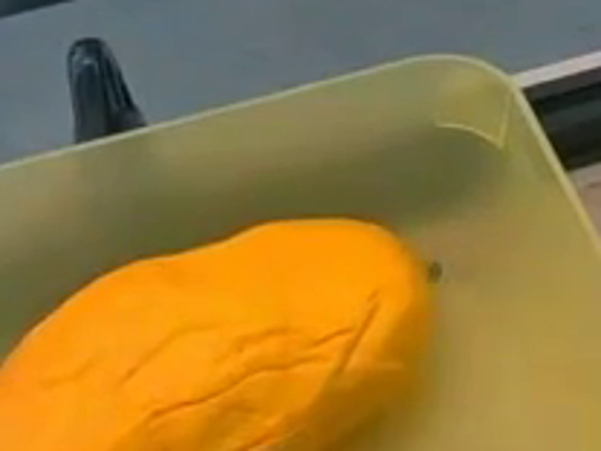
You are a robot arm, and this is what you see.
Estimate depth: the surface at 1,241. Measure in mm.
232

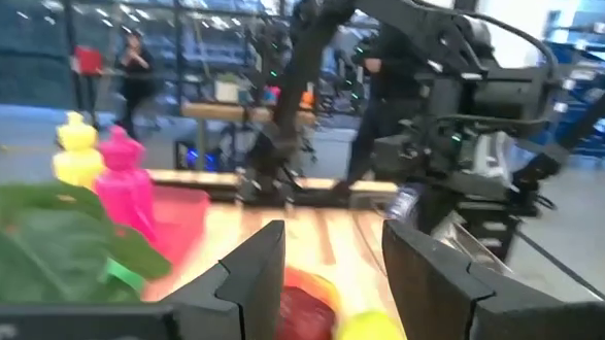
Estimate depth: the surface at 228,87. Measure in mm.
2105

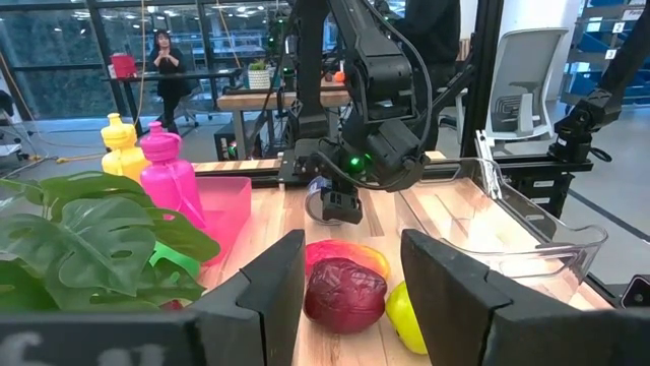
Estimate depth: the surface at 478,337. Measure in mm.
63

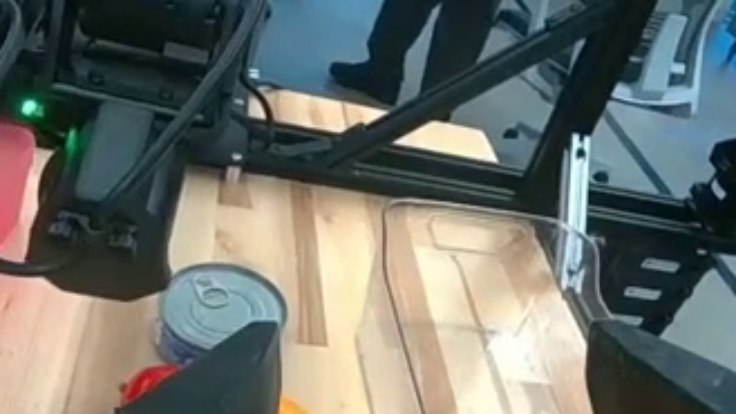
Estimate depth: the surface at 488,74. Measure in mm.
662

